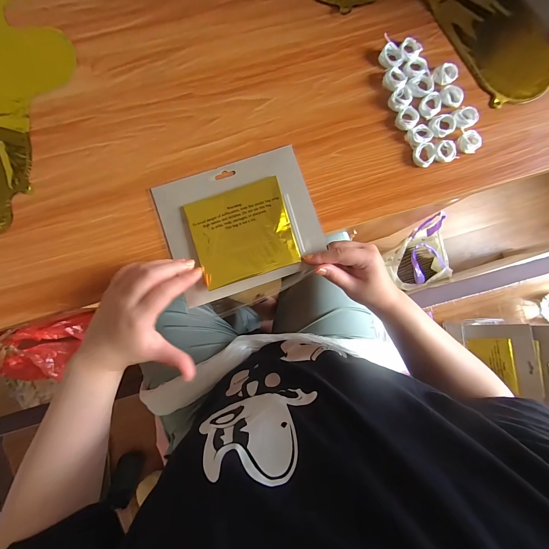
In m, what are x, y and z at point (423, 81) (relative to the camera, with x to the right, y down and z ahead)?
(0.203, -0.263, 0.363)

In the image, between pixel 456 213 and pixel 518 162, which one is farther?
pixel 456 213

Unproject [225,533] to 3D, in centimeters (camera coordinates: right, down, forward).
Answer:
(-3.3, 17.5, 18.0)

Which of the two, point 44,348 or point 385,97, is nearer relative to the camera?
point 385,97

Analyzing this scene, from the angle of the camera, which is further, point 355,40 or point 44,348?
point 44,348

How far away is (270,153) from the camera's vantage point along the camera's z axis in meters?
0.354

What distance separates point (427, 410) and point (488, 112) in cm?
40.3

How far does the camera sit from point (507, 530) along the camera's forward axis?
153 millimetres

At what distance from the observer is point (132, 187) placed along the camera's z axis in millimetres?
345

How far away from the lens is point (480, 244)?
3.815 feet

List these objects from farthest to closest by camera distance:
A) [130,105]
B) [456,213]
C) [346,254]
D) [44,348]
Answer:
[456,213]
[44,348]
[130,105]
[346,254]

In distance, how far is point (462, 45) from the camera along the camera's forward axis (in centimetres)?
38.5

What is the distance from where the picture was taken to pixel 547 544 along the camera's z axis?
0.481 ft

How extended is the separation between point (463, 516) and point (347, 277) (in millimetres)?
225

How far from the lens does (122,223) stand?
34.4 cm

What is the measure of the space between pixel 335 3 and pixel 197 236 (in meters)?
0.375

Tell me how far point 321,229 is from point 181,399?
0.401 meters

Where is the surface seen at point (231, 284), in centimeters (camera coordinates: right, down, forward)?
(-5.4, 1.3, 33.7)

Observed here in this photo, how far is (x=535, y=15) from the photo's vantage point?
0.378 metres

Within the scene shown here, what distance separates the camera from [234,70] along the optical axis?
36.0 centimetres

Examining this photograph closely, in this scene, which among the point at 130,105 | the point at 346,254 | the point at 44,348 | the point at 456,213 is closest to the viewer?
the point at 346,254

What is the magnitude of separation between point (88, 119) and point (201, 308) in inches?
15.25

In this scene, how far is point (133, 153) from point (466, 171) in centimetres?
44.2
